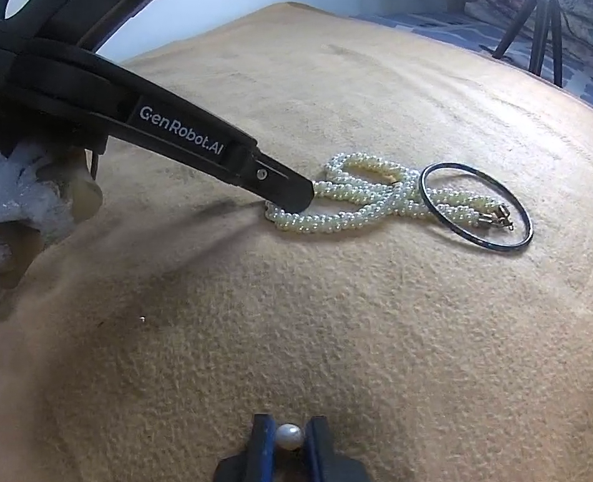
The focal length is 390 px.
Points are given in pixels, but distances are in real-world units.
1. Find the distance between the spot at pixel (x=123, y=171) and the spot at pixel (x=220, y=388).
Around 6.8 inches
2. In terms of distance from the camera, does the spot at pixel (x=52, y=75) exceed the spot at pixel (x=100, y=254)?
No
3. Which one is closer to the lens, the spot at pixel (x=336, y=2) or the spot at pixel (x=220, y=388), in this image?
The spot at pixel (x=220, y=388)
